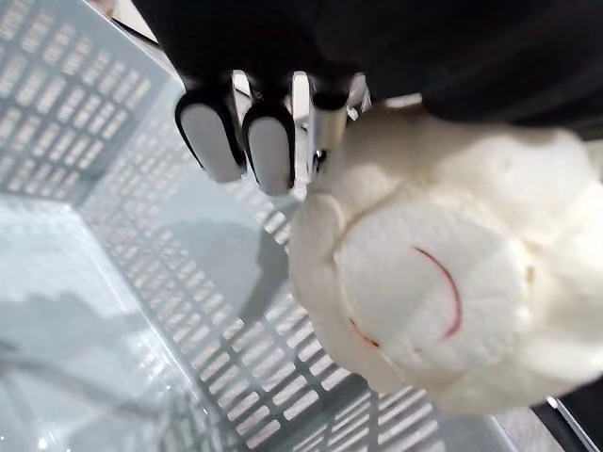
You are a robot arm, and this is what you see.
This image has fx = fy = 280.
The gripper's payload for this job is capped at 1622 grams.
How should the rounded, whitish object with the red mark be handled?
Grip it gently to avoid bruising it
Find the distance between the surface at [543, 226] and the camera.
The surface at [543, 226] sits about 2.5 inches away.
distance the napa cabbage @ [434, 301] and the surface at [543, 226]
roughly 1.1 inches
What is the distance between the camera and the surface at [251, 349]?
The surface at [251, 349] sits about 9.8 inches away.
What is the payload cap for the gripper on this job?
1622 grams
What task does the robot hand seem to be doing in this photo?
Moving a pale vegetable-like object at a basket
How far away from the viewer does the napa cabbage @ [434, 301] sit?
Its depth is about 2.9 inches.
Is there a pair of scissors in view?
No
